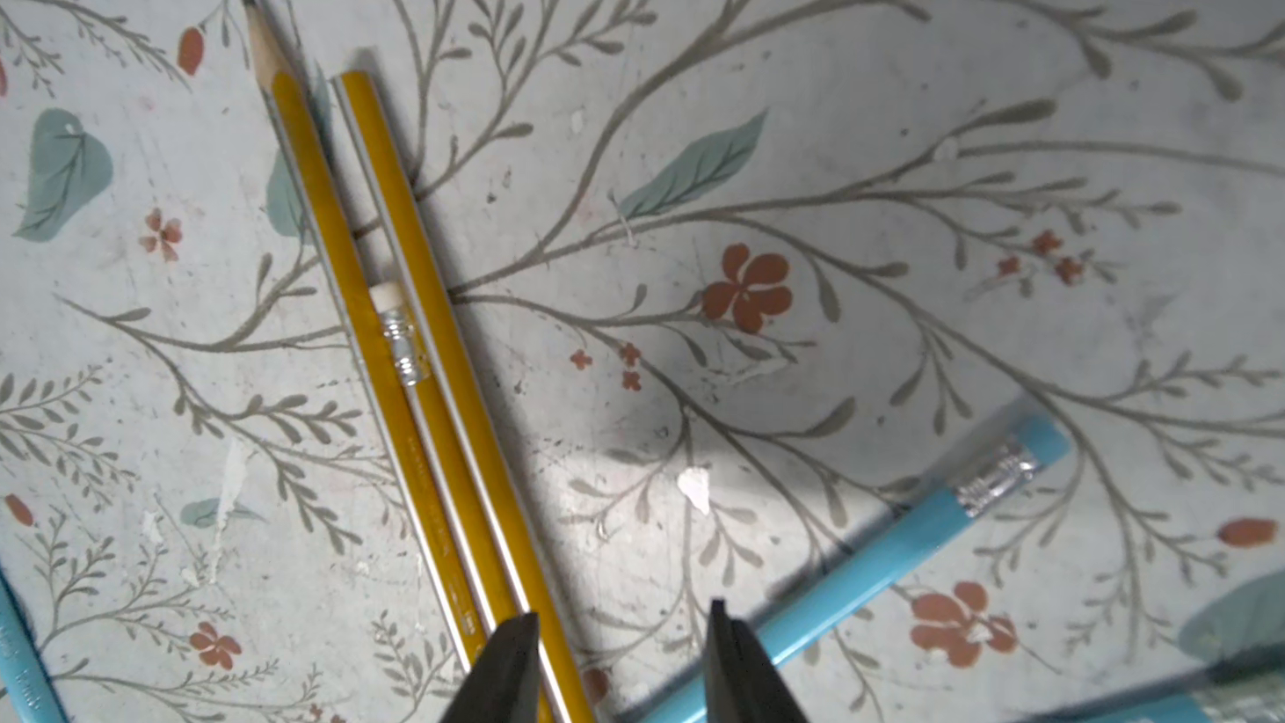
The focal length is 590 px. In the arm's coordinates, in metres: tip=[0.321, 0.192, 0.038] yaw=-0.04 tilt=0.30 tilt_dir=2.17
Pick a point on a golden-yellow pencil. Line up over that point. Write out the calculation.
Golden-yellow pencil: pixel (433, 314)
Spot straight below the gripper: (658, 538)
Offset right in the image ≈ -0.044 m
Offset up in the image ≈ 0.044 m
Image right, in the arm's axes = (cos(yaw), sin(yaw)) = (cos(-0.04), sin(-0.04)) = (0.999, -0.040)
Image up, in the arm's axes = (-sin(yaw), cos(yaw)) = (0.040, 0.999)
Move = offset right × image right + offset up × image up = -0.044 × (0.999, -0.040) + 0.044 × (0.040, 0.999) = (-0.042, 0.046) m
Target = tip + move = (0.321, 0.192) + (-0.042, 0.046) = (0.279, 0.238) m
Length of the move = √((-0.042)² + 0.046²) = 0.062 m
Lined up before the move (within 0.02 m)? 0.062 ≥ 0.02, so no
